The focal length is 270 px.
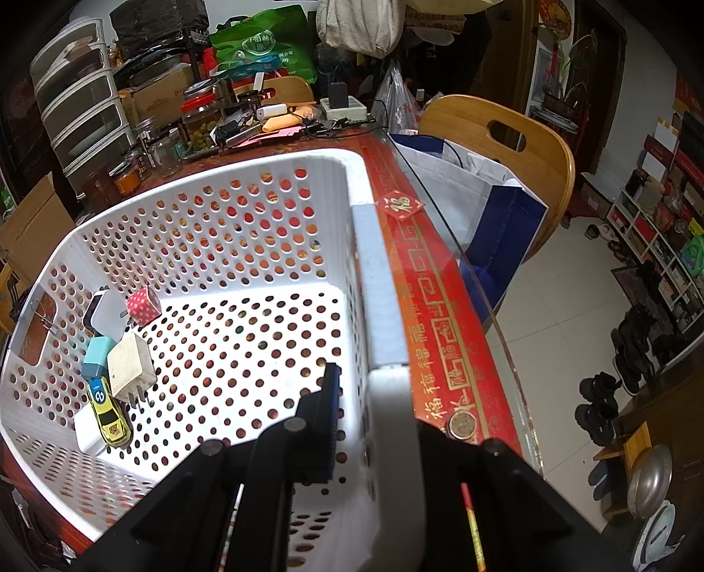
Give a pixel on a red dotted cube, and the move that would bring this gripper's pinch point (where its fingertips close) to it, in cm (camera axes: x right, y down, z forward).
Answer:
(143, 304), offset (-20.1, -3.5, 7.8)

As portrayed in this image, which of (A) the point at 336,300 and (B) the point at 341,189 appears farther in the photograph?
(A) the point at 336,300

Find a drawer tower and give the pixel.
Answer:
(84, 110)

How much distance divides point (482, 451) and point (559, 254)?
5.945 feet

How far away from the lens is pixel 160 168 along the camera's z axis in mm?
461

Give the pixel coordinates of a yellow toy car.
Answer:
(110, 412)

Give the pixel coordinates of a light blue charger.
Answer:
[98, 357]

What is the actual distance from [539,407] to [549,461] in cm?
23.7

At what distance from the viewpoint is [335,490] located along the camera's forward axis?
14.1 cm

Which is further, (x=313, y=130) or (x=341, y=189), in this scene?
(x=313, y=130)

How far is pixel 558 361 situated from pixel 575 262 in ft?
2.62

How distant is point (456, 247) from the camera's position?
27.8cm

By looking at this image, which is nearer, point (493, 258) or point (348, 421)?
point (348, 421)

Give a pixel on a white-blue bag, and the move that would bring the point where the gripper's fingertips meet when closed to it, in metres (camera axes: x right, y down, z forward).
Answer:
(484, 198), offset (0.226, -0.211, 0.262)

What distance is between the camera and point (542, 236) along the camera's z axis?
14.67 inches

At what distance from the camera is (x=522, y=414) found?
6.70 inches

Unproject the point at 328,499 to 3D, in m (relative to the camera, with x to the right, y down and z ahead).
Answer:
(-0.013, 0.123, 0.137)

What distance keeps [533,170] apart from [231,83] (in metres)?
0.73

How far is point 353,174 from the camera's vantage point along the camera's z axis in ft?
0.42

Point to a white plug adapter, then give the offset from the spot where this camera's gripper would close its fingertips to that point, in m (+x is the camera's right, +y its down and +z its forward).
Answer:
[131,365], offset (-0.188, 0.018, 0.042)

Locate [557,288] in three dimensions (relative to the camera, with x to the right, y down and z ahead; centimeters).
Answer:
(112.8, -7.5, 115.2)

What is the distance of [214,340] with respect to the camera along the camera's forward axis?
0.21 meters

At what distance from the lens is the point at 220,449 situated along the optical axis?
6.5cm
